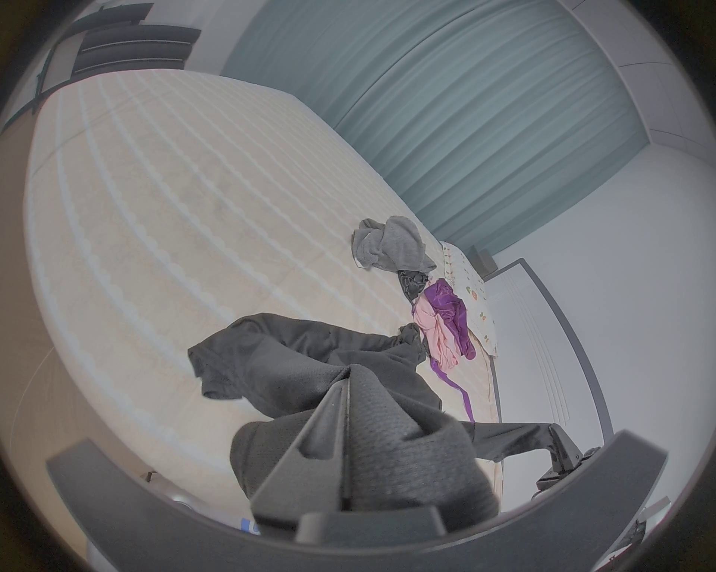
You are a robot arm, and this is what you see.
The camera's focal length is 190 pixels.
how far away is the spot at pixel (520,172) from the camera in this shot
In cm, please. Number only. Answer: 104.8
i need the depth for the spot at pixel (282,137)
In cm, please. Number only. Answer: 52.5
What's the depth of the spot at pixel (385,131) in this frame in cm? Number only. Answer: 121.8
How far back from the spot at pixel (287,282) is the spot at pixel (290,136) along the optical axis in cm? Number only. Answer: 26.5
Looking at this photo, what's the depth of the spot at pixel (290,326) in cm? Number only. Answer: 25.7
